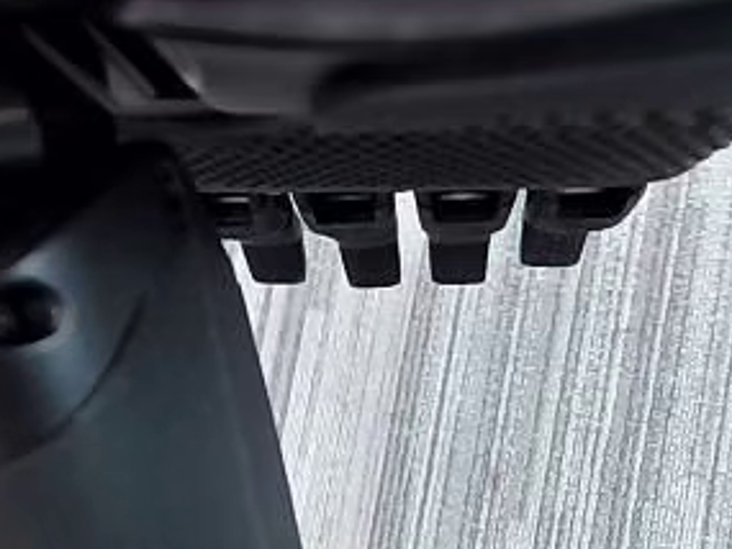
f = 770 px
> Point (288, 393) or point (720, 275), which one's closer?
point (720, 275)
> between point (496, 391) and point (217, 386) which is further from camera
point (496, 391)
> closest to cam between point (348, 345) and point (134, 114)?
point (134, 114)
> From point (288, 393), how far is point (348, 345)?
around 2.7 in
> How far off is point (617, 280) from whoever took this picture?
around 22.9 in
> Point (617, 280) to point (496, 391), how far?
around 4.8 in
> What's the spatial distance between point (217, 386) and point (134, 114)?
around 0.9 in
